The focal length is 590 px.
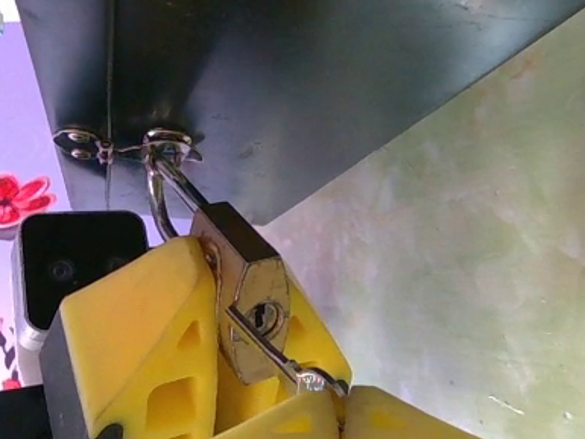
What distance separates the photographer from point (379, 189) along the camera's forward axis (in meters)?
0.25

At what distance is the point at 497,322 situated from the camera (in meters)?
0.18

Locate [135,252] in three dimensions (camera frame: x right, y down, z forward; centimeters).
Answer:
(-5.5, 1.2, 21.5)

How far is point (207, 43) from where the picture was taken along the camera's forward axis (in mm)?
108

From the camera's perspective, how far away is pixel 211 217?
120 mm

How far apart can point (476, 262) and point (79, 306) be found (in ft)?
0.40

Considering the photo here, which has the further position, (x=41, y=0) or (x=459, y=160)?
(x=459, y=160)

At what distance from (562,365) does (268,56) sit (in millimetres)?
116

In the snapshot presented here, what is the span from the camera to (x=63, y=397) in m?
0.13

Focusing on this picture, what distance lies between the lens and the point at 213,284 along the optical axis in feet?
0.39

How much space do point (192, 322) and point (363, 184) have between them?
160mm

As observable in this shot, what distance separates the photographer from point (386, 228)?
0.818ft

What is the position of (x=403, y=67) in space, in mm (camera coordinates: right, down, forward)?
(24, -32, 124)

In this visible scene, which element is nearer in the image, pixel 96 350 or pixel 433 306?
pixel 96 350

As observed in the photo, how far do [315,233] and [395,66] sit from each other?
216 mm

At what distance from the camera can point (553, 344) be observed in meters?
0.16

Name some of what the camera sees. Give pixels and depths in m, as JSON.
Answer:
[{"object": "key", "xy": [278, 356], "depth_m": 0.121}, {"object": "padlock", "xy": [246, 292], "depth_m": 0.113}]
